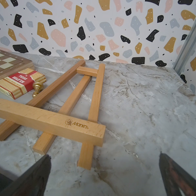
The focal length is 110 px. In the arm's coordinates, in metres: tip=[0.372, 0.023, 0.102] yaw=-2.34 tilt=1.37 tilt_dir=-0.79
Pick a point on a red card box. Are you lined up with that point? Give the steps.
Red card box: pixel (20, 82)
Spot straight below the gripper: (100, 191)
Offset right in the picture ≈ -0.207 m
Offset up in the picture ≈ 0.191 m
Picture right, in the arm's axes = (cos(yaw), sin(yaw)) = (cos(-2.34), sin(-2.34)) = (-0.696, -0.718)
Picture up, in the arm's axes = (-sin(yaw), cos(yaw)) = (0.718, -0.696)
Move = offset right × picture right + offset up × picture up = -0.207 × (-0.696, -0.718) + 0.191 × (0.718, -0.696) = (0.281, 0.016) m
Goal = tip + move = (0.372, 0.023) + (0.281, 0.016) = (0.653, 0.039) m
Distance to move = √(0.281² + 0.016²) = 0.281 m
Lined up (within 0.02 m)? 0.281 ≥ 0.02, so no
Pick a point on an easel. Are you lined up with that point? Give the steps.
Easel: pixel (45, 118)
Spot straight below the gripper: (100, 191)
Offset right in the picture ≈ -0.089 m
Offset up in the picture ≈ 0.071 m
Picture right, in the arm's axes = (cos(yaw), sin(yaw)) = (cos(-2.34), sin(-2.34)) = (-0.696, -0.718)
Picture up, in the arm's axes = (-sin(yaw), cos(yaw)) = (0.718, -0.696)
Move = offset right × picture right + offset up × picture up = -0.089 × (-0.696, -0.718) + 0.071 × (0.718, -0.696) = (0.113, 0.014) m
Goal = tip + move = (0.372, 0.023) + (0.113, 0.014) = (0.485, 0.037) m
Distance to move = √(0.113² + 0.014²) = 0.114 m
Lined up (within 0.02 m)? 0.114 ≥ 0.02, so no
